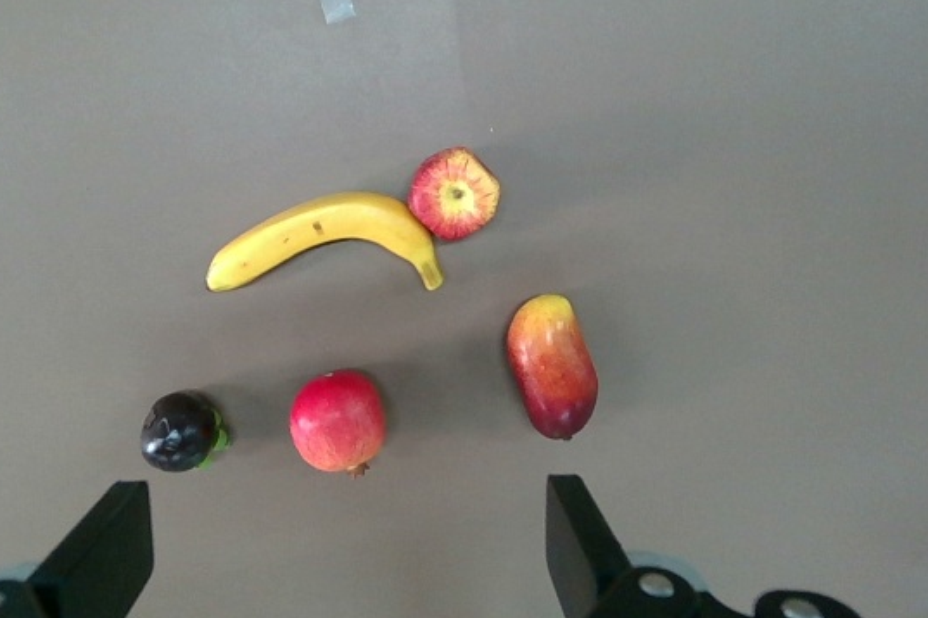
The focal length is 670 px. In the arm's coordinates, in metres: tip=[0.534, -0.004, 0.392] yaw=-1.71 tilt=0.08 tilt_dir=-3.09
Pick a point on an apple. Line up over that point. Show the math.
Apple: pixel (453, 192)
Going straight down, the gripper lands at: (375, 239)
Offset right in the picture: about 0.058 m
Offset up in the picture: about 0.039 m
Picture right, in the arm's axes = (cos(yaw), sin(yaw)) = (cos(-1.71), sin(-1.71)) = (-0.139, -0.990)
Picture up, in the arm's axes = (-sin(yaw), cos(yaw)) = (0.990, -0.139)
Move = offset right * picture right + offset up * picture up = 0.058 * (-0.139, -0.990) + 0.039 * (0.990, -0.139) = (0.031, -0.063) m
Target = tip + move = (0.534, -0.004) + (0.031, -0.063) = (0.565, -0.067) m
Distance to move = sqrt(0.031^2 + (-0.063)^2) = 0.070 m
Lined up before the move (within 0.02 m)? 0.070 >= 0.02, so no
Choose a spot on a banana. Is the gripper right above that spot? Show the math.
Banana: pixel (349, 214)
Going straight down, the gripper lands at: (375, 239)
Offset right in the picture: about -0.020 m
Offset up in the picture: about 0.020 m
Picture right, in the arm's axes = (cos(yaw), sin(yaw)) = (cos(-1.71), sin(-1.71)) = (-0.139, -0.990)
Picture up, in the arm's axes = (-sin(yaw), cos(yaw)) = (0.990, -0.139)
Move = offset right * picture right + offset up * picture up = -0.020 * (-0.139, -0.990) + 0.020 * (0.990, -0.139) = (0.023, 0.017) m
Target = tip + move = (0.534, -0.004) + (0.023, 0.017) = (0.557, 0.013) m
Distance to move = sqrt(0.023^2 + 0.017^2) = 0.029 m
Lined up (within 0.02 m)? 0.029 >= 0.02, so no
